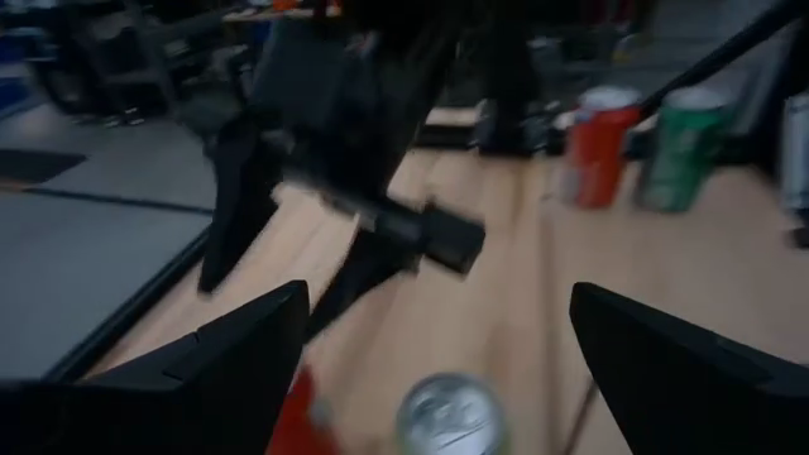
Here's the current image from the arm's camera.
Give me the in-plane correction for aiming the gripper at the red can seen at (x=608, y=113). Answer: It needs 19.4 cm to the right and 2.7 cm up.
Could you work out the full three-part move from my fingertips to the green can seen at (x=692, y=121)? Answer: Head 26.9 cm to the right, 2.1 cm up and 31.6 cm forward.
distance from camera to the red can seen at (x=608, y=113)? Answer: The camera is 41.5 cm from the red can seen at (x=608, y=113).
